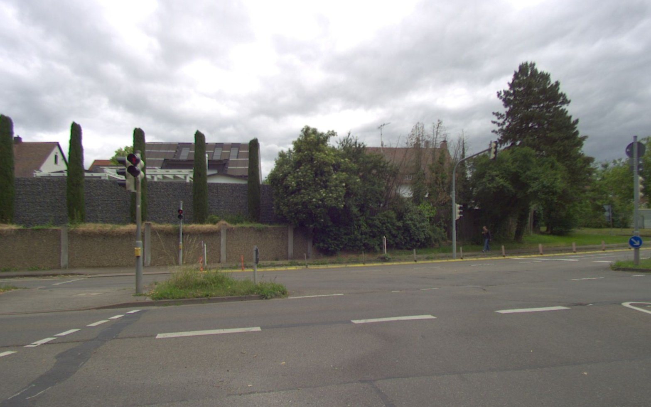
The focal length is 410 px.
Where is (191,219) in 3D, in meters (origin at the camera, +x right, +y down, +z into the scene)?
(-8.57, 0.98, 26.27)

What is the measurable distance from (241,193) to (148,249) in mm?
7200

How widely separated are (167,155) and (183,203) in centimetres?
2800

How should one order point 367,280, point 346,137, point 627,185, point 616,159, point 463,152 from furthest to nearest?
1. point 616,159
2. point 627,185
3. point 463,152
4. point 346,137
5. point 367,280

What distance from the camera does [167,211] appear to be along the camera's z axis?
2585 cm

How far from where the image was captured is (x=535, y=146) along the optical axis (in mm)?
33519

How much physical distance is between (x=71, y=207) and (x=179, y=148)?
3126cm

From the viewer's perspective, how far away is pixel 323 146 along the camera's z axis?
25.7 meters

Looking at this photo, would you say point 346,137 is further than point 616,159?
No

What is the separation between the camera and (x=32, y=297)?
10.3 meters

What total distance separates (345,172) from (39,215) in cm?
1833

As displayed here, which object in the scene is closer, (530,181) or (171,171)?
(530,181)

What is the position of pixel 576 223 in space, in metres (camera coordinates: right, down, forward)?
(28.72, 2.23, 48.42)

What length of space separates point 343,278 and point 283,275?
3.10 meters

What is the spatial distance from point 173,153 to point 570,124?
140ft

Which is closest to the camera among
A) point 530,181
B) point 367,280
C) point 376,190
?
point 367,280

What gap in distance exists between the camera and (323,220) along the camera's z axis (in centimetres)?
2456

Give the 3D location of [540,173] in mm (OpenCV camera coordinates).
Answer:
(15239, -2027, 30013)

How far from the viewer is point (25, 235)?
20741 mm

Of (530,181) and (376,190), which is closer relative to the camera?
(376,190)

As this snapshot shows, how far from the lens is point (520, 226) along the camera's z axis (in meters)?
36.3

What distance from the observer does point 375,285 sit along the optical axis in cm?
1174

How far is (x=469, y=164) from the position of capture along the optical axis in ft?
112
